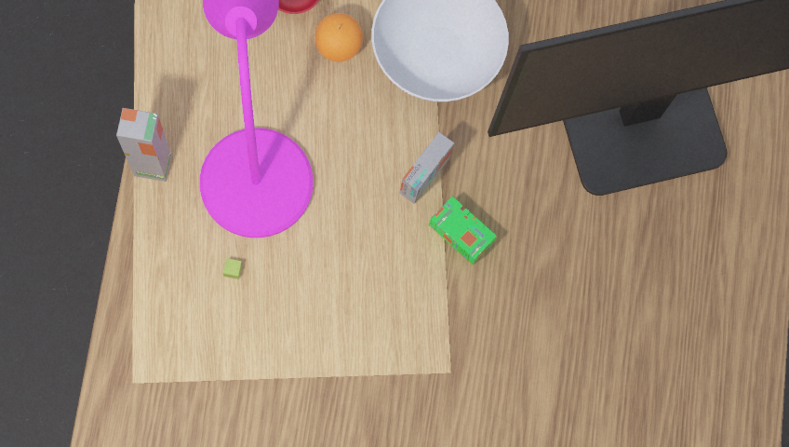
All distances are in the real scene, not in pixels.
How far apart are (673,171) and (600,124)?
0.12m

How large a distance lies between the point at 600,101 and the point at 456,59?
28.7 centimetres

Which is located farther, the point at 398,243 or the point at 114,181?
the point at 114,181

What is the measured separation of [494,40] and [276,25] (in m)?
0.32

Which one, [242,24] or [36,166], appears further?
[36,166]

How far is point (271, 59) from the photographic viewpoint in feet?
6.71

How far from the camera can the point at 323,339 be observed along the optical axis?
194.7cm

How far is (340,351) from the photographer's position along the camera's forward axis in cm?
194.4

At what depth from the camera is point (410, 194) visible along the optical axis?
197.1 centimetres

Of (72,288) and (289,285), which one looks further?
(72,288)

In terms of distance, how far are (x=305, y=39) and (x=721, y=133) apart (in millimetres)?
621

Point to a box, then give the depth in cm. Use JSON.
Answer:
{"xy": [426, 168], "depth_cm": 194.0}

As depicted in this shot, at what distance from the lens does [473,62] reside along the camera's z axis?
2053mm

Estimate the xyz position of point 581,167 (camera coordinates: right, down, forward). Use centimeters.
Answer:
(26.9, -8.1, 202.2)

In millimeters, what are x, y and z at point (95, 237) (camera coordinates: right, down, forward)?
(-559, 27, 2629)

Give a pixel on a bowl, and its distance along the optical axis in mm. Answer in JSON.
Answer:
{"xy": [440, 46], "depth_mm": 2061}

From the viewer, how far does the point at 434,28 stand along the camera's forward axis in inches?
81.41

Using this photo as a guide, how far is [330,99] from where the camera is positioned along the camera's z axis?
2.04 metres

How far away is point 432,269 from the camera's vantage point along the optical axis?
1980mm
